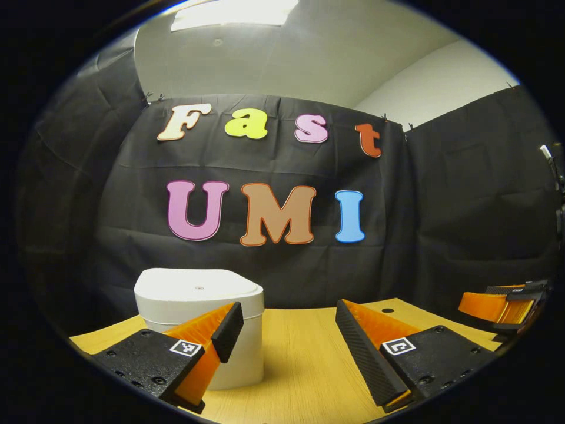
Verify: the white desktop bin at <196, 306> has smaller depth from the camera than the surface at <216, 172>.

Yes

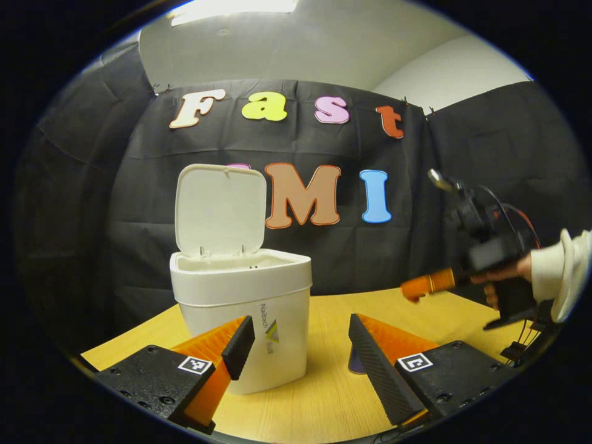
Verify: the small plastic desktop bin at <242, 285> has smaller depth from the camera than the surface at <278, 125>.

Yes

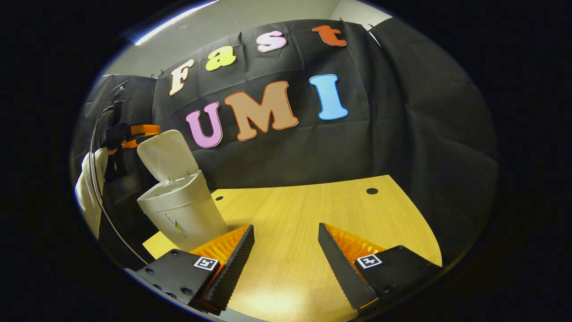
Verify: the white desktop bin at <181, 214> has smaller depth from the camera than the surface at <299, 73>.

Yes

